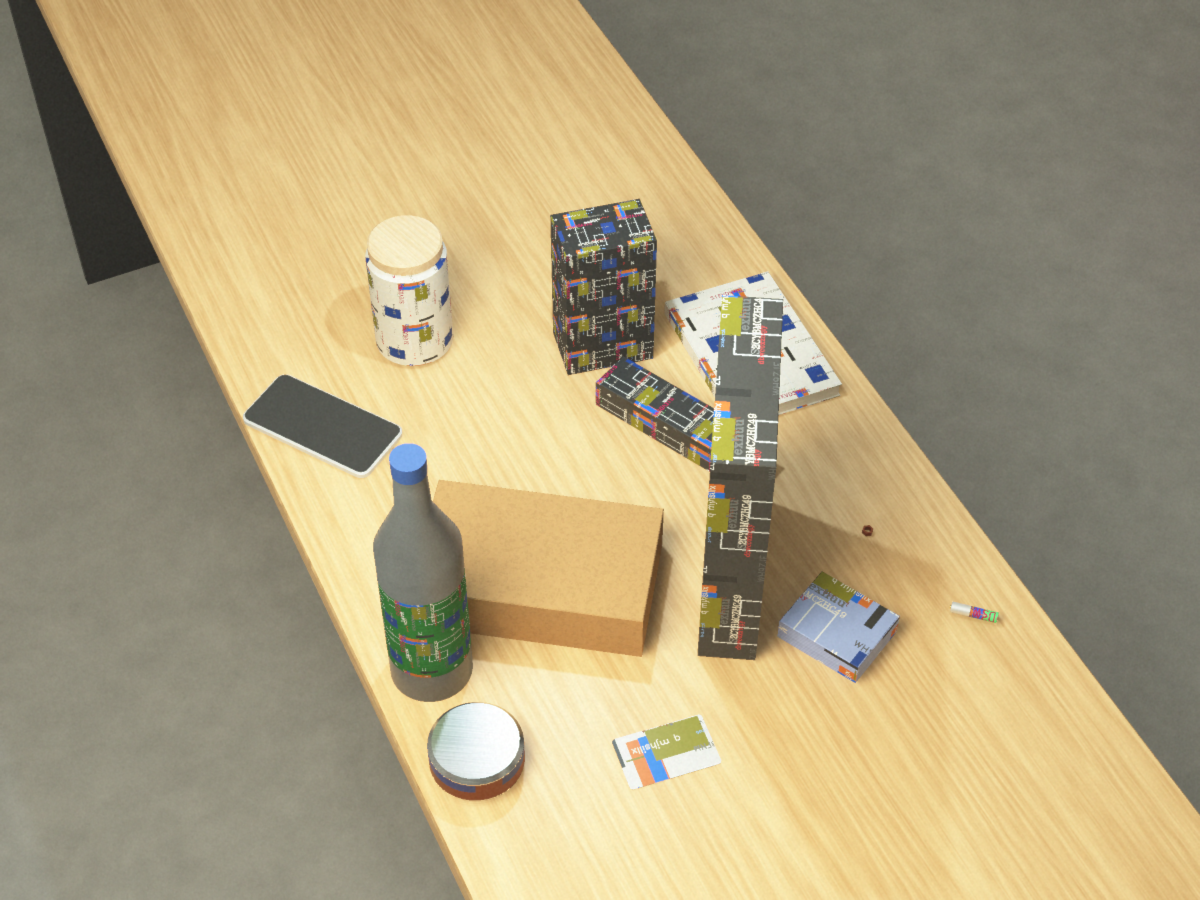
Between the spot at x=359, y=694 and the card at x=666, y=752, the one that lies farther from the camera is the spot at x=359, y=694.
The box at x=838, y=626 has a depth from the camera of 6.0 ft.
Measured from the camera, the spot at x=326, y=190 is 7.3 ft away.
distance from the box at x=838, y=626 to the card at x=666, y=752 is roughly 0.7 ft
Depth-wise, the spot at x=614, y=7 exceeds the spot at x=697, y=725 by 6.1 ft.
